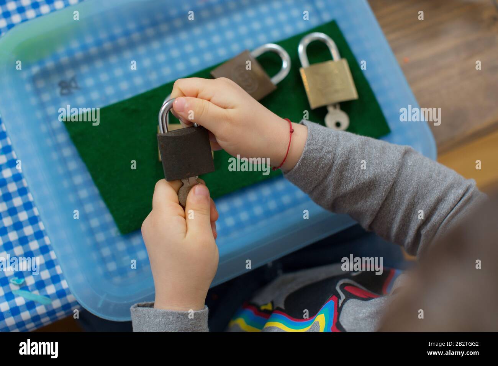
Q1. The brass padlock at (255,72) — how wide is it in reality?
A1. Maybe 5.6 centimetres.

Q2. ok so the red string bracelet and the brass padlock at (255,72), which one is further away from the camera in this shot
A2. The brass padlock.

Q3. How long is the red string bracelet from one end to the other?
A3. Looks like 4.5 centimetres.

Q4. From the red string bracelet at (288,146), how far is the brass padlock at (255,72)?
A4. Roughly 14.4 centimetres in a straight line.

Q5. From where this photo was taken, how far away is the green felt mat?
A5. 63.8 centimetres, roughly.

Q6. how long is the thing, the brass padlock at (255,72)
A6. It measures roughly 8.8 centimetres.

